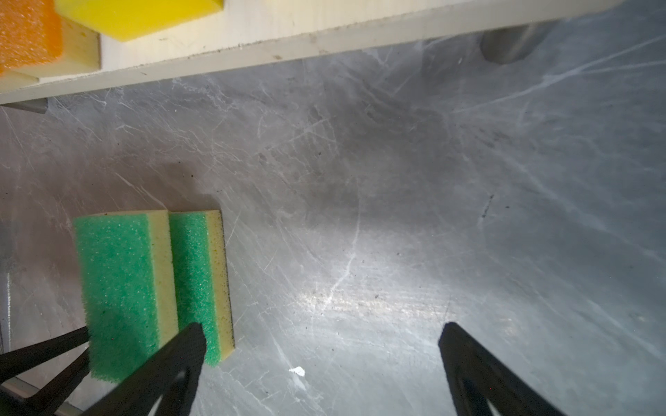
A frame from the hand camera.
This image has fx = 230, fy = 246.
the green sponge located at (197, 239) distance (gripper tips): 13 centimetres.
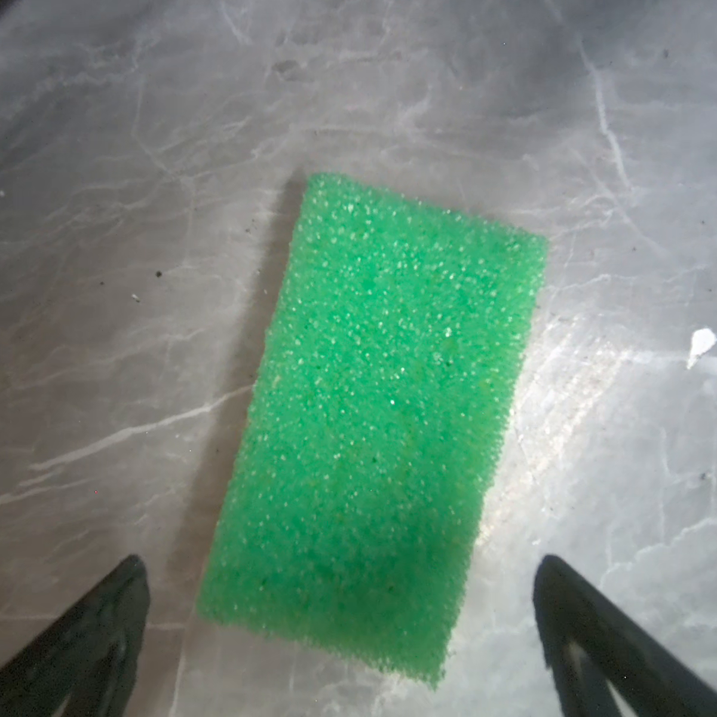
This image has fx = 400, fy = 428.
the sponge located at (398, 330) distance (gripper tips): 6 centimetres.
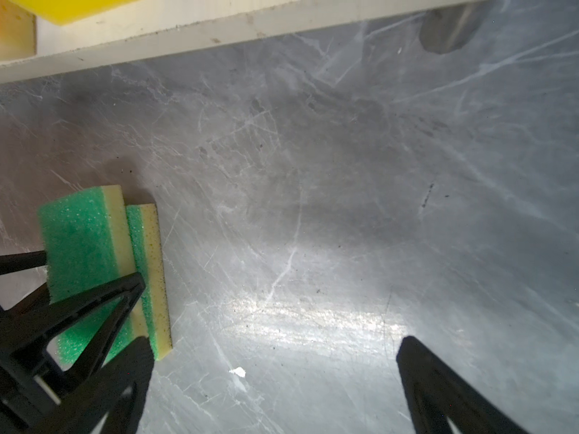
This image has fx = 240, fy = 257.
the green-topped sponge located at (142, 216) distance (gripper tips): 14 centimetres.
